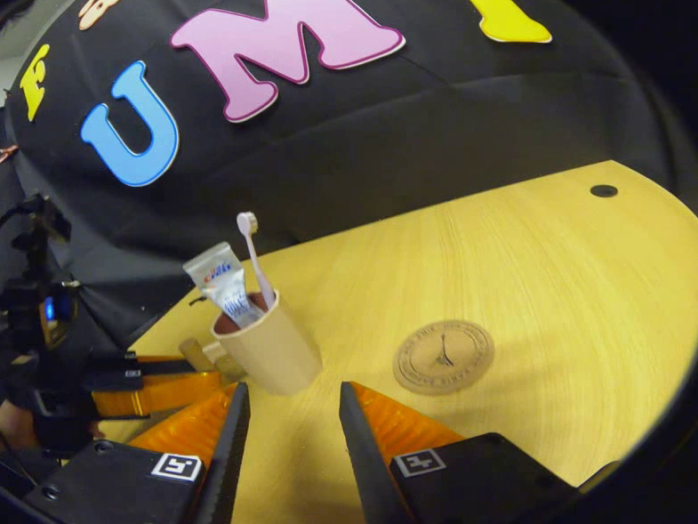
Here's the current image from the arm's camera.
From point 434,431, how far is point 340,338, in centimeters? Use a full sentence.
From point 434,431 to point 340,338 it is 20.9 cm.

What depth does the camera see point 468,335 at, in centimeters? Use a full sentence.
Point 468,335 lies at roughly 22.6 cm from the camera.

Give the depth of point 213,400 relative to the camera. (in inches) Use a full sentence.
Relative to the camera, point 213,400 sits at a depth of 4.5 in.

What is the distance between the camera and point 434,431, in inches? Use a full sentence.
Along the camera's viewing axis, point 434,431 is 3.7 in out.

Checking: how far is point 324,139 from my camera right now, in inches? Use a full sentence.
In this image, the depth of point 324,139 is roughly 18.1 in.

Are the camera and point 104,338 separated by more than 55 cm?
Yep

